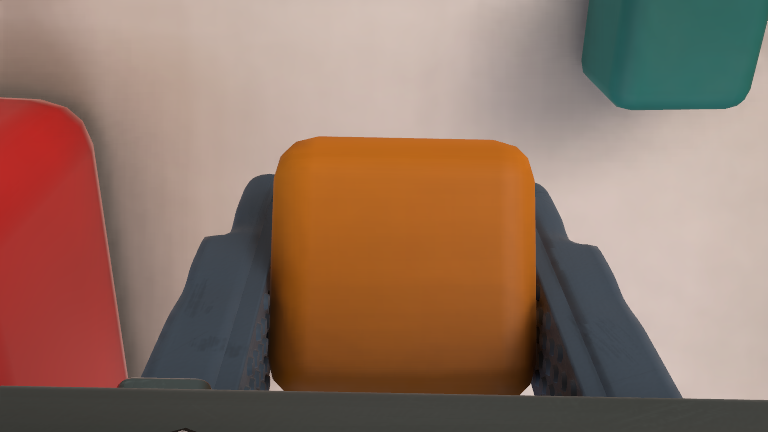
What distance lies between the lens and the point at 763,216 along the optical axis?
303mm

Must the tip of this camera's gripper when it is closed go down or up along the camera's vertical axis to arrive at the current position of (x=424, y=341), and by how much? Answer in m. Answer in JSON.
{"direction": "down", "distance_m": 0.021}

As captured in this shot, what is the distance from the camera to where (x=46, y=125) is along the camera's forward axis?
0.792 ft

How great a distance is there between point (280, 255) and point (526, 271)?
1.68 inches

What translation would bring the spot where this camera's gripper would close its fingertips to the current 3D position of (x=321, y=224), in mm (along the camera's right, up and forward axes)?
(-14, -2, -48)

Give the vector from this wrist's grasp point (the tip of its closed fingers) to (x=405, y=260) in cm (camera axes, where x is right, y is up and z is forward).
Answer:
(0.1, -0.8, -4.8)

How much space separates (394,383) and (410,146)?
4.1 cm

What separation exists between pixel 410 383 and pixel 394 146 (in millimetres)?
41

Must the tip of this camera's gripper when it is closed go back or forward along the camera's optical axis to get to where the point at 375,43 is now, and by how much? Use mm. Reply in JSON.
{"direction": "forward", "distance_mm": 100}

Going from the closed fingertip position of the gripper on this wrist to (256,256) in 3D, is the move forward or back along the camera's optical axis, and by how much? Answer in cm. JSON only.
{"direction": "back", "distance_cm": 3.8}

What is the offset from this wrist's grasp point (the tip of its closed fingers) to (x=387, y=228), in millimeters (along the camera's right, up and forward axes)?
(-2, -2, -47)

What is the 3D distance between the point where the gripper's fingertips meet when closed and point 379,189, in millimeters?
47

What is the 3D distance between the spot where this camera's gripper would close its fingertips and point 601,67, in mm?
116

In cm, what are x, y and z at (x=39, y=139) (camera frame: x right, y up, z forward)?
(-11.8, 2.6, 23.3)

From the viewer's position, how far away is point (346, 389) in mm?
115

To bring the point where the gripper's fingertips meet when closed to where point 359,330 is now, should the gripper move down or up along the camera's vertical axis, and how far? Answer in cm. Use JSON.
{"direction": "down", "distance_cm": 1.9}

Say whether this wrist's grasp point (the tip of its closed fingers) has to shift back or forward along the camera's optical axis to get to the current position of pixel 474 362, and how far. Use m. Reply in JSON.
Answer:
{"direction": "back", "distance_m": 0.050}

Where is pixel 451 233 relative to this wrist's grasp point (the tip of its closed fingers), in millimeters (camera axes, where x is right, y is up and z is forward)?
(9, -3, -47)

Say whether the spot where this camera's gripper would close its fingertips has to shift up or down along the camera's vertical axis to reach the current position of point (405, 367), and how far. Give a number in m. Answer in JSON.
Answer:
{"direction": "down", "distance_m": 0.026}

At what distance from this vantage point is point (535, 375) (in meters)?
0.121
